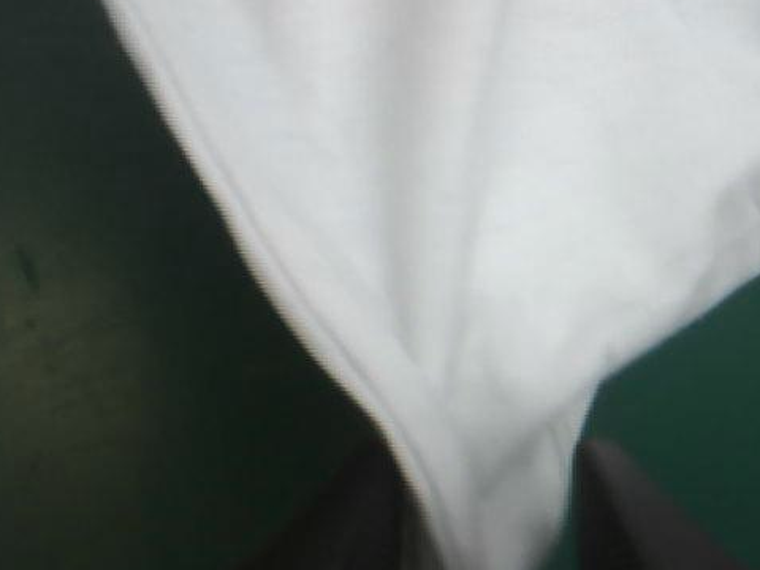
To aim the arm at the T-shirt at pixel (542, 189), jog it 0.011 meters right and 0.031 meters up.
The approach-axis offset between the TCP and the T-shirt at pixel (542, 189) is 0.070 meters.
